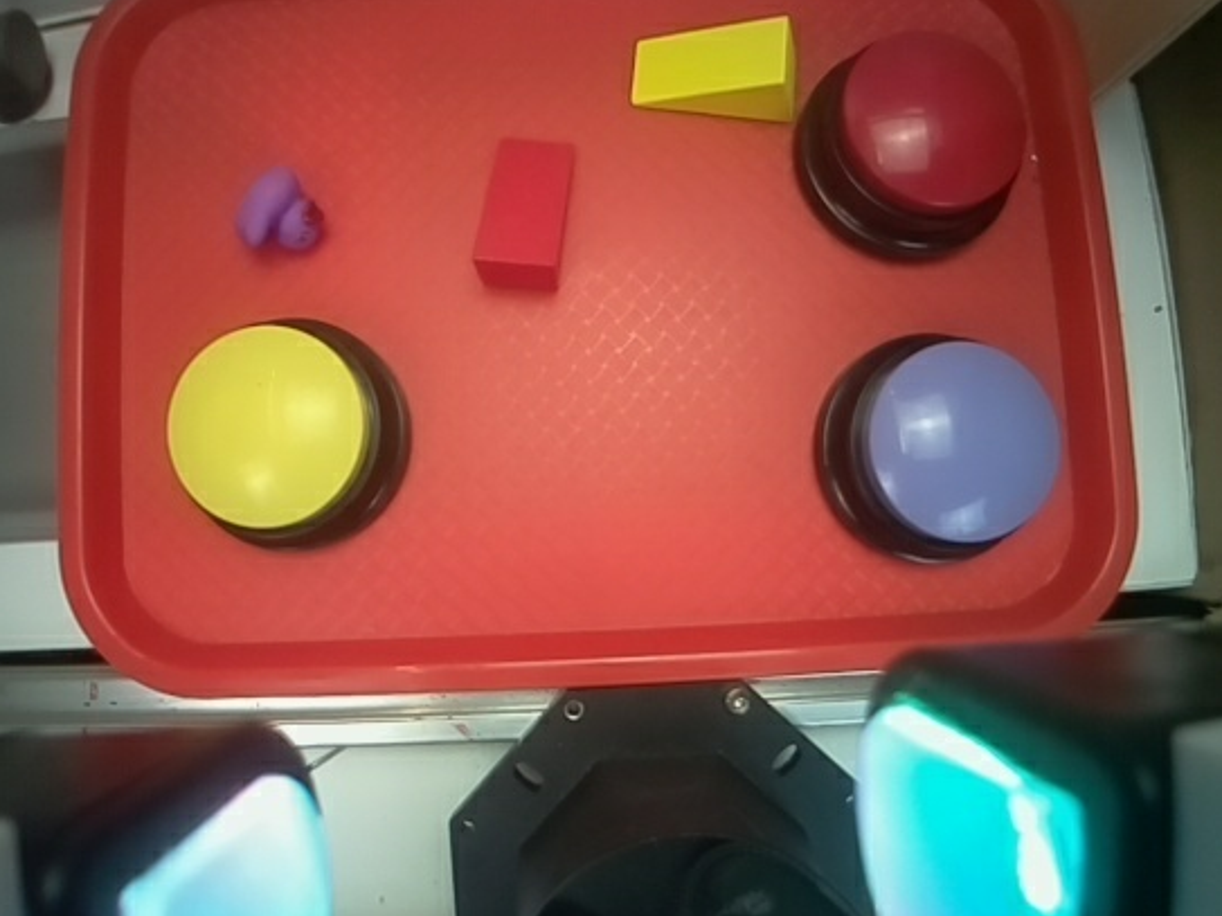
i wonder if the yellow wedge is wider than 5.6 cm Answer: no
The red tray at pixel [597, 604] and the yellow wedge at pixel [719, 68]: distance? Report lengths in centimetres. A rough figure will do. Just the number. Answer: 21
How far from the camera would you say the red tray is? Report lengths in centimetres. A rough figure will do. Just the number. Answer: 29
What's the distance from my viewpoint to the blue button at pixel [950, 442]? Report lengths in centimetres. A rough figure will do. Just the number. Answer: 26
